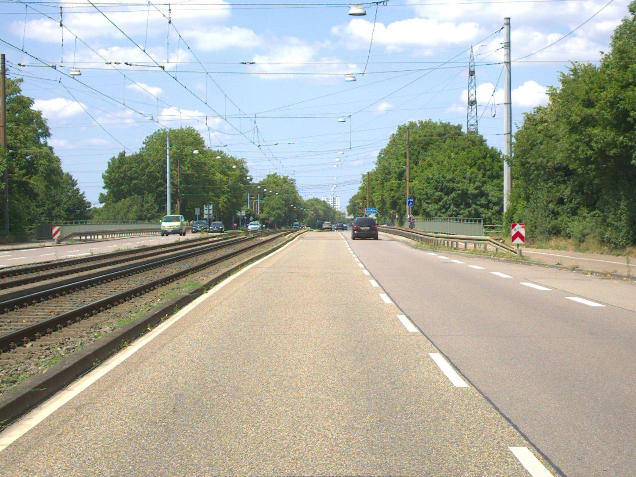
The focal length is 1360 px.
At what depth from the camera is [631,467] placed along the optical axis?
331 inches

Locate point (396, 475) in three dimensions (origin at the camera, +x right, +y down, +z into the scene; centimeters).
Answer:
(47, 141, 816)

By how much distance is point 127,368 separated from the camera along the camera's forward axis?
13.7 metres

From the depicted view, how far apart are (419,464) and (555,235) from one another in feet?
176

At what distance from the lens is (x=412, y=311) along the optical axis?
22.1 m

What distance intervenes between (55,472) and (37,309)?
14.4 m

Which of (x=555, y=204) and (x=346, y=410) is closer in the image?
(x=346, y=410)

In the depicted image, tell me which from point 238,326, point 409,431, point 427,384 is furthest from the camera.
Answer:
point 238,326

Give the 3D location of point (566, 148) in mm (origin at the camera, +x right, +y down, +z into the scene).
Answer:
(11216, -4065, 61545)

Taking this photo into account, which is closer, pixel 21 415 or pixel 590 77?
pixel 21 415

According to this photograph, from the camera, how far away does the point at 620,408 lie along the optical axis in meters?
11.1

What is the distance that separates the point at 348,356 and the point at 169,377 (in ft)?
8.46

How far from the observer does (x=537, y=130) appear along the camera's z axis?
208 feet

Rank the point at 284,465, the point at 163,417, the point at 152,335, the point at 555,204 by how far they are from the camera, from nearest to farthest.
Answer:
1. the point at 284,465
2. the point at 163,417
3. the point at 152,335
4. the point at 555,204

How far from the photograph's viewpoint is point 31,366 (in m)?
13.3

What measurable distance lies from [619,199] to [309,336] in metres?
36.7

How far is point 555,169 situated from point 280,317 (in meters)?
46.2

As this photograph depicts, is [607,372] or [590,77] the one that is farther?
[590,77]

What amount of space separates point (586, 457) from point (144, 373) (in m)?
5.61

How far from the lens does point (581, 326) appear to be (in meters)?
19.7

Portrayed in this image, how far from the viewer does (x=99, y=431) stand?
9.66 m

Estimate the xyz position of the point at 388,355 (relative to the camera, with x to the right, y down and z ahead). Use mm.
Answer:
(781, 1281, 15025)

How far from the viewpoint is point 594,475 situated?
8.19 m
